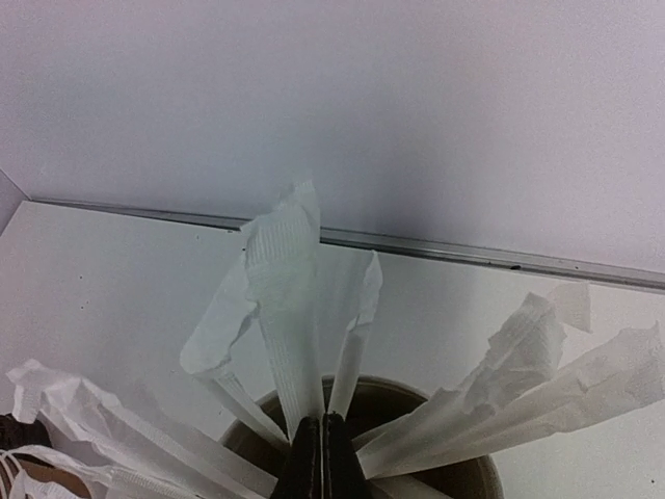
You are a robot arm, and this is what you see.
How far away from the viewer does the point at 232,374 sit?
274 mm
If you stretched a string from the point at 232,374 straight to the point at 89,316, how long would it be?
189 mm
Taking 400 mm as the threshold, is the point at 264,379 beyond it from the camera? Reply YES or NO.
NO
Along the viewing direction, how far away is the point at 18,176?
433 mm
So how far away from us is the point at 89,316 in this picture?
327 mm
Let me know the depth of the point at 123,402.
270 mm
